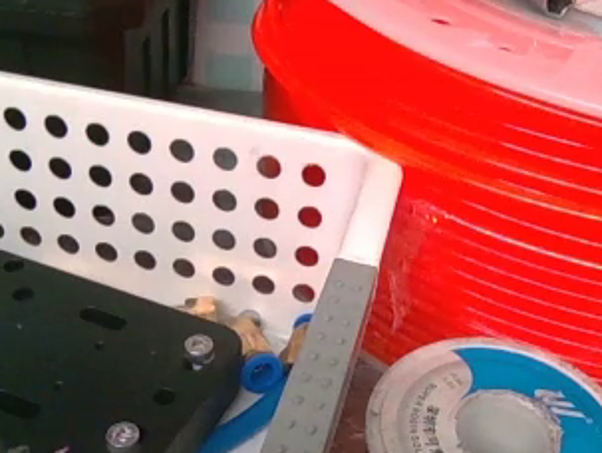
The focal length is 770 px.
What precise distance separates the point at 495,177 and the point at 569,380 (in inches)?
2.32

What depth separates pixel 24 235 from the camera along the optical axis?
29.2 cm

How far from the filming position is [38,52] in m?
0.287

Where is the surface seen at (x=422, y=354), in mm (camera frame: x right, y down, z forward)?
(31, 33, 196)

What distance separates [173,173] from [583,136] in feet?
0.437

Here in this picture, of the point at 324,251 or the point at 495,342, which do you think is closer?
the point at 495,342

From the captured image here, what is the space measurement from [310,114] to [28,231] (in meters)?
0.116

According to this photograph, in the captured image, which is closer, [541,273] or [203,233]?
[541,273]

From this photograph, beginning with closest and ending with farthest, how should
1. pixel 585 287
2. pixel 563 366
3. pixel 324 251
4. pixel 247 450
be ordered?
pixel 563 366, pixel 585 287, pixel 247 450, pixel 324 251

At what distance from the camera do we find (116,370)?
0.748ft

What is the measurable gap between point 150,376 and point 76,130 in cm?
8.8

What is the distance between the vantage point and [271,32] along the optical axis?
0.280 meters

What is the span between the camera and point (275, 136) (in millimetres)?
245

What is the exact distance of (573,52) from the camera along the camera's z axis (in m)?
0.219

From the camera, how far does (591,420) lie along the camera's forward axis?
180 mm

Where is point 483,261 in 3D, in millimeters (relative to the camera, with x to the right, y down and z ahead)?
(55, 10, 228)

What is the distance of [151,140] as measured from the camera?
0.844ft

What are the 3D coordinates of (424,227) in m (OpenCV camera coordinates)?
(0.038, 0.000, 0.234)

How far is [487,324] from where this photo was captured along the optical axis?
23.8cm

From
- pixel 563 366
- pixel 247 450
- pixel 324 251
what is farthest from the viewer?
pixel 324 251

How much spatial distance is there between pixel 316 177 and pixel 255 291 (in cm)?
5.0

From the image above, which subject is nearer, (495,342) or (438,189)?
(495,342)

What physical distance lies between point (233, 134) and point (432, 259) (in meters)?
0.074
